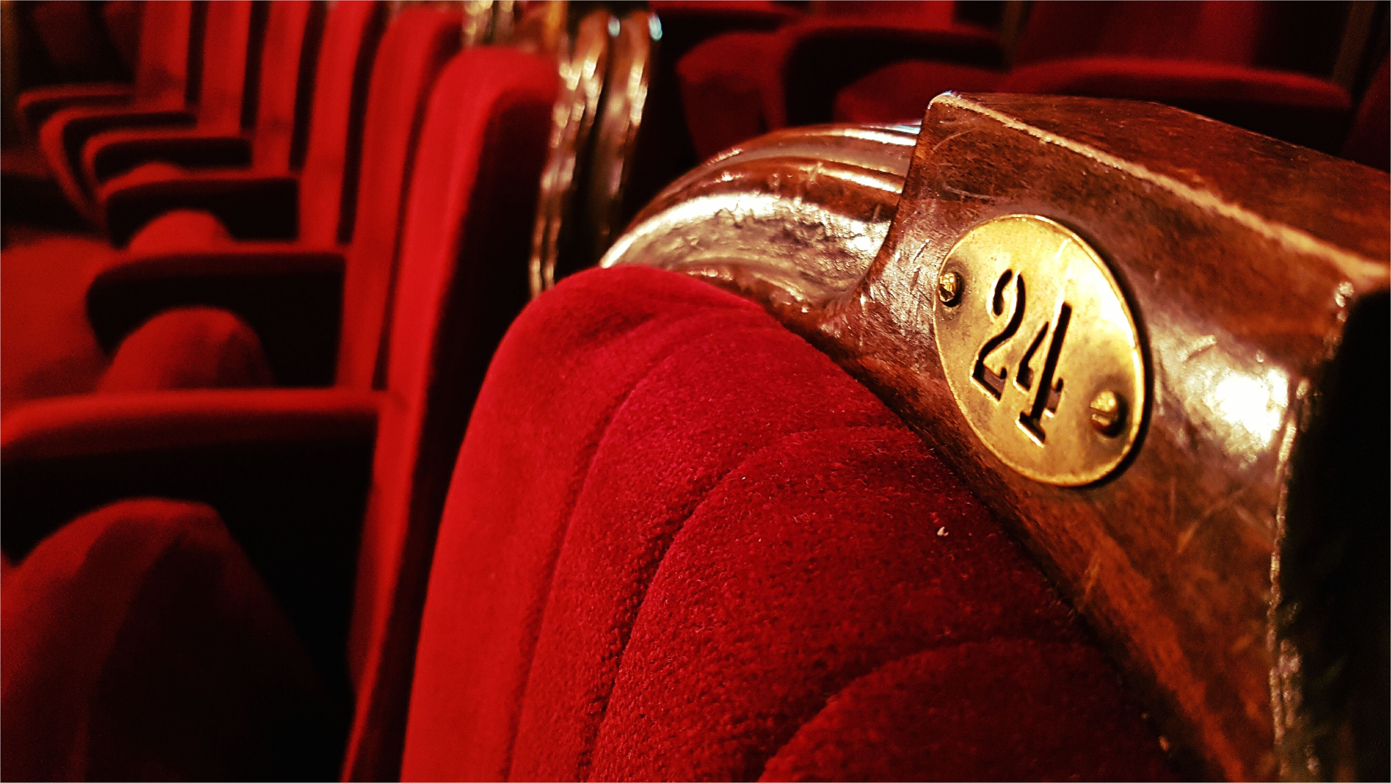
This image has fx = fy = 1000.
Compute the depth of the red velvet seat back located at <441, 354> in camera coordinates. About 55 centimeters.
